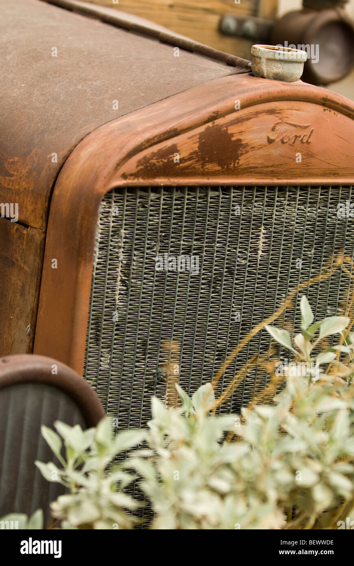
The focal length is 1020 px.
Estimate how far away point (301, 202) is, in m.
1.471
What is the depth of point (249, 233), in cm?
144.5
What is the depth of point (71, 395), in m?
1.269
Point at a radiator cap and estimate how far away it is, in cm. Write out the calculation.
Location: (278, 62)
Edge pixels: (252, 59), (303, 65)
Size in pixels = √((303 − 252)² + (65 − 59)²) = 51 px
Real size ≈ 7.2 cm
Depth = focal length × real size ÷ size in pixels = 1020 × 7.2 ÷ 51 = 144.0 cm
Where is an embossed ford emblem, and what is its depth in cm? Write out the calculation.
Location: (290, 133)
Edge pixels: (268, 133), (312, 132)
Size in pixels = √((312 − 268)² + (133 − 132)²) = 44 px
Real size ≈ 6.1 cm
Depth = focal length × real size ÷ size in pixels = 1020 × 6.1 ÷ 44 = 141.4 cm
